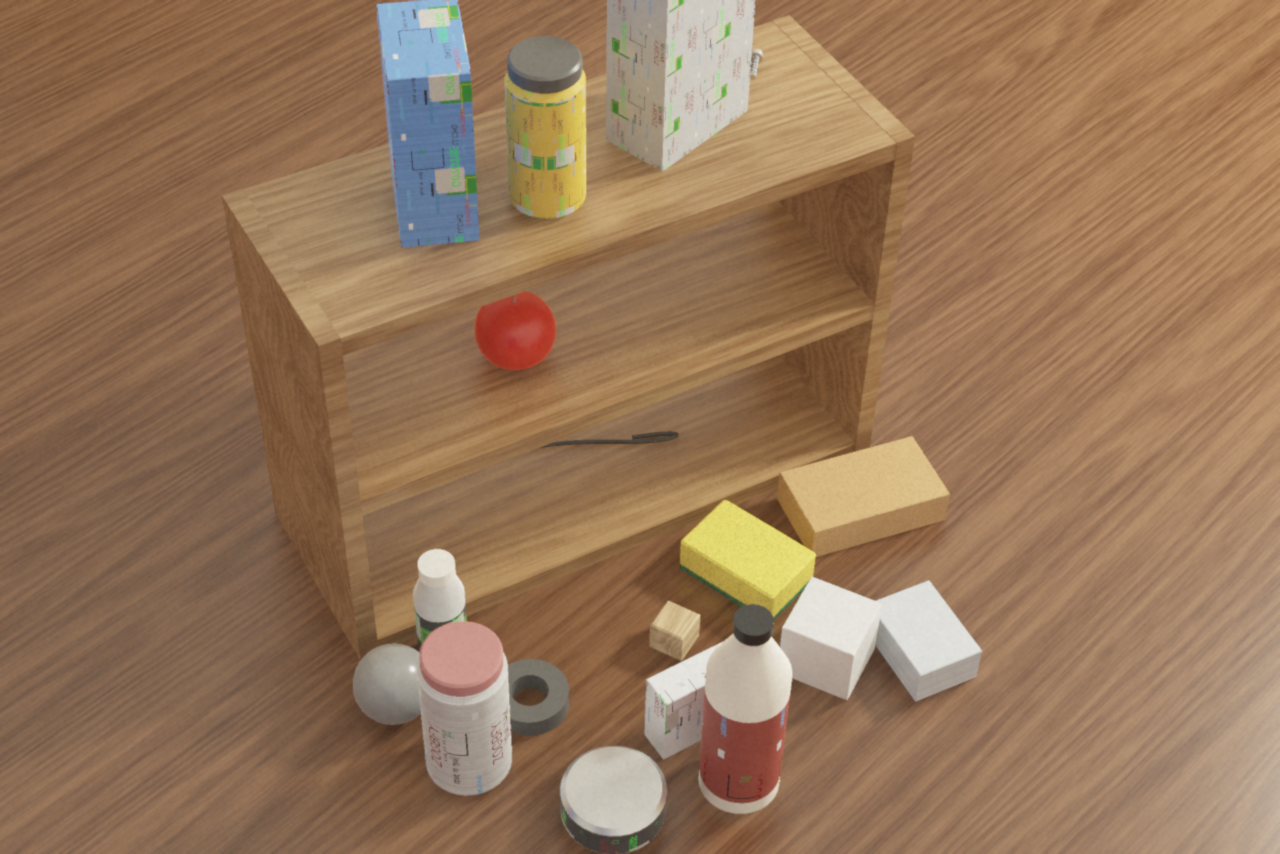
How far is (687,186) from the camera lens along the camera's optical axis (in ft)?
5.238

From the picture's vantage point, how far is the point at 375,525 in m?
1.815

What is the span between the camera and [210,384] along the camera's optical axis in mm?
1959

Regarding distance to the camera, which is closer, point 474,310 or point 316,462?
point 316,462

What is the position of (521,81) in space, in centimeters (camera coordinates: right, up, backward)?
(-8.6, 25.2, -147.3)

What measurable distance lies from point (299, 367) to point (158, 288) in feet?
1.860

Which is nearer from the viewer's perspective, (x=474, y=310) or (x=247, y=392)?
(x=474, y=310)

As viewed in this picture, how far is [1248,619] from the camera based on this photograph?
1.780 m

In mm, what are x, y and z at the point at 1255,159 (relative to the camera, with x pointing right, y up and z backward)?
(680, 296, -2232)

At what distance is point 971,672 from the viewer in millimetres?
1721

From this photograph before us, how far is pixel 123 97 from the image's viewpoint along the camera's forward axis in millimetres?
2273

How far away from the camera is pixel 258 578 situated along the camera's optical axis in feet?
5.879

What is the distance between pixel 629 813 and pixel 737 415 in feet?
1.534

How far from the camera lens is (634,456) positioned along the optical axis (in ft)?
6.166

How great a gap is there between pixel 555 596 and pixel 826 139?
46.7 centimetres

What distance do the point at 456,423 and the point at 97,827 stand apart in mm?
431
